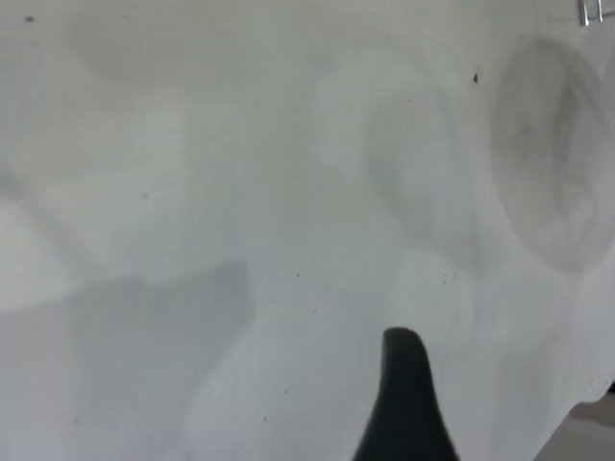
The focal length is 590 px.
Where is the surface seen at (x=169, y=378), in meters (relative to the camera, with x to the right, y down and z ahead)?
(-0.044, 0.043, 0.180)

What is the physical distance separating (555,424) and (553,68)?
0.225 m

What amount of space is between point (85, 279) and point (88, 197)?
0.072 ft

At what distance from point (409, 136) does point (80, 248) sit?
0.152 metres

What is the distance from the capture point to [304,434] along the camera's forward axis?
0.729 feet

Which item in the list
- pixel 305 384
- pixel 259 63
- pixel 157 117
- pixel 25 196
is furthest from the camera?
pixel 305 384

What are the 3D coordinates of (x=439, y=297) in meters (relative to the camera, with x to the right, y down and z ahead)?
(0.060, 0.029, 0.281)

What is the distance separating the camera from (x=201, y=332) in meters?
0.186

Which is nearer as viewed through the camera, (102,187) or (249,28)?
(102,187)

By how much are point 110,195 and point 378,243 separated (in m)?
0.118

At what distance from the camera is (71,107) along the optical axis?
5.99 inches

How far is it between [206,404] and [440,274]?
0.136m

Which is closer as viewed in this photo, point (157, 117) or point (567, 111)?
point (157, 117)

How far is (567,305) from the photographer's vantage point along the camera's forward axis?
385mm

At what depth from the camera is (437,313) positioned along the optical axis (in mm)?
280

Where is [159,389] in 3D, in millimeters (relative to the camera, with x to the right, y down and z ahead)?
(-46, 46, 178)

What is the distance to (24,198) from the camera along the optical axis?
5.76 inches

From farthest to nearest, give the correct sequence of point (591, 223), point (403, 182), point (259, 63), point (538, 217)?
1. point (591, 223)
2. point (538, 217)
3. point (403, 182)
4. point (259, 63)

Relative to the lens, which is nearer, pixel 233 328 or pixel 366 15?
pixel 233 328

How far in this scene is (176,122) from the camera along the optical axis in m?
0.174

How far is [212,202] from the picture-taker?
0.608 ft

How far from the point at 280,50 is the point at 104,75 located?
0.065m

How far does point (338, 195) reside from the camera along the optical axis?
0.745 feet
